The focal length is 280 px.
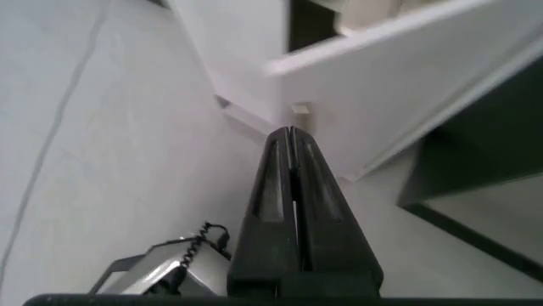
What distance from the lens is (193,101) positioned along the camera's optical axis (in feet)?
3.913

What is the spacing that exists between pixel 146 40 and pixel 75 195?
0.755m

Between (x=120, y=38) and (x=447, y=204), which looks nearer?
(x=447, y=204)

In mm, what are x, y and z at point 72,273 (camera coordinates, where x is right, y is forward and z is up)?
(-738, 1022, -452)

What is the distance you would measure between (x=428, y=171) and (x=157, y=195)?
3.248ft

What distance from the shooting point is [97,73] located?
1.255m

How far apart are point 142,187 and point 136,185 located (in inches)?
1.17

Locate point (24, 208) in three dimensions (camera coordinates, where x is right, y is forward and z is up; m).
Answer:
(-0.983, 1.095, -0.226)

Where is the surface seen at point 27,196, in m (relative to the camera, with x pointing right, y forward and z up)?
(-0.981, 1.107, -0.180)

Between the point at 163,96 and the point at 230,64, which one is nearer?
the point at 230,64

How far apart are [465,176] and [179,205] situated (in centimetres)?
93.6

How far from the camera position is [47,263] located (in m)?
1.036

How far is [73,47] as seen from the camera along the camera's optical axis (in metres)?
1.301

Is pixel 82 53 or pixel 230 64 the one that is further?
pixel 82 53

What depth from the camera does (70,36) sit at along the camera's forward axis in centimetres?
131.9

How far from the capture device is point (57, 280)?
3.340 feet

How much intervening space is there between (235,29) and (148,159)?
77.7 centimetres

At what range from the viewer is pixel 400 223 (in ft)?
3.356

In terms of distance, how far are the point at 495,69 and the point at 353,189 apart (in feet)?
2.537

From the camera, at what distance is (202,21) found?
58.3 centimetres

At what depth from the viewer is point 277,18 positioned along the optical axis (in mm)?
461
